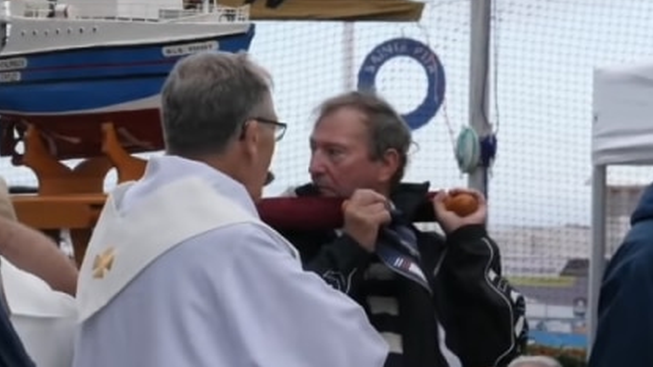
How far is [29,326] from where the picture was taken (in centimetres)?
422

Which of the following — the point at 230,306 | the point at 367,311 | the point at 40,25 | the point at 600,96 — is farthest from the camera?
the point at 40,25

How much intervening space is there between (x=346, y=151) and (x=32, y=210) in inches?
85.3

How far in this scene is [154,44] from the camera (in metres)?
9.59

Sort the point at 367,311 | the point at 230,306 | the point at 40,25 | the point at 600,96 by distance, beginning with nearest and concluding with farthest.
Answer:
the point at 230,306 → the point at 367,311 → the point at 600,96 → the point at 40,25

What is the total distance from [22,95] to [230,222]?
5.53 metres

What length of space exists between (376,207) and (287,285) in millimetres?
641

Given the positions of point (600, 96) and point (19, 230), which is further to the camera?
point (600, 96)

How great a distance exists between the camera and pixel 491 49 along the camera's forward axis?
30.1 feet

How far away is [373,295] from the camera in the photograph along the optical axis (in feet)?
14.0

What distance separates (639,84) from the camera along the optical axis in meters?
7.65

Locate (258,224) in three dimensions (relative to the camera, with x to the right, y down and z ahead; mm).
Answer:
(-130, 78, 3694)

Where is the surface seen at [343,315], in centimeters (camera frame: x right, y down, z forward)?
(3, 24, 355)

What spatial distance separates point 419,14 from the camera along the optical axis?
1221 centimetres

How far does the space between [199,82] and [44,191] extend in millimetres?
3609

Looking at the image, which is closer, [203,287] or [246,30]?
[203,287]

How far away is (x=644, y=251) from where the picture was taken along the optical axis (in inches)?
189

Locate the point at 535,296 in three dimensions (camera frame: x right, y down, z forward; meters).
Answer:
(1.81, 0.98, 16.99)

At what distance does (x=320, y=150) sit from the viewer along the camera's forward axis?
173 inches

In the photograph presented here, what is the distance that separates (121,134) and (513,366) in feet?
8.32

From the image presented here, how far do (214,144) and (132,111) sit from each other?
16.3 ft

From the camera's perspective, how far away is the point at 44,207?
20.8 ft
